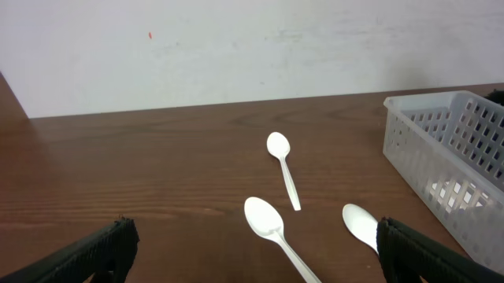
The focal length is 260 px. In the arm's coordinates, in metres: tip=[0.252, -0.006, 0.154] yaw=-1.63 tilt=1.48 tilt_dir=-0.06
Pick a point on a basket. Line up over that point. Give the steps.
Basket: at (446, 168)
Going straight down, the gripper lands: below the picture
Offset right in the picture ≈ 0.196 m
Offset up in the picture ≈ 0.145 m
Picture right, in the arm's axes = (cos(yaw), sin(yaw)) = (cos(-1.63), sin(-1.63)) = (-0.059, -0.998)
Picture up, in the arm's axes = (-sin(yaw), cos(yaw)) = (0.998, -0.059)
Move = offset right × picture right + offset up × picture up = 0.196 × (-0.059, -0.998) + 0.145 × (0.998, -0.059) = (0.133, -0.204) m
New position = tip + move = (0.252, -0.006) + (0.133, -0.204) = (0.385, -0.210) m
Distance to move = √(0.133² + (-0.204)²) = 0.244 m
Lined up before moving (within 0.02 m)? 0.244 ≥ 0.02, so no
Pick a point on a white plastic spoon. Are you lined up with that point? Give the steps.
White plastic spoon: at (361, 223)
Going straight down, the gripper lands: below the picture
Offset right in the picture ≈ 0.114 m
Offset up in the picture ≈ 0.133 m
Picture right, in the arm's axes = (cos(yaw), sin(yaw)) = (cos(-1.63), sin(-1.63)) = (-0.059, -0.998)
Picture up, in the arm's axes = (-sin(yaw), cos(yaw)) = (0.998, -0.059)
Move = offset right × picture right + offset up × picture up = 0.114 × (-0.059, -0.998) + 0.133 × (0.998, -0.059) = (0.126, -0.122) m
New position = tip + move = (0.252, -0.006) + (0.126, -0.122) = (0.378, -0.128) m
Distance to move = √(0.126² + (-0.122)²) = 0.175 m
Lined up (within 0.02 m)? 0.175 ≥ 0.02, so no
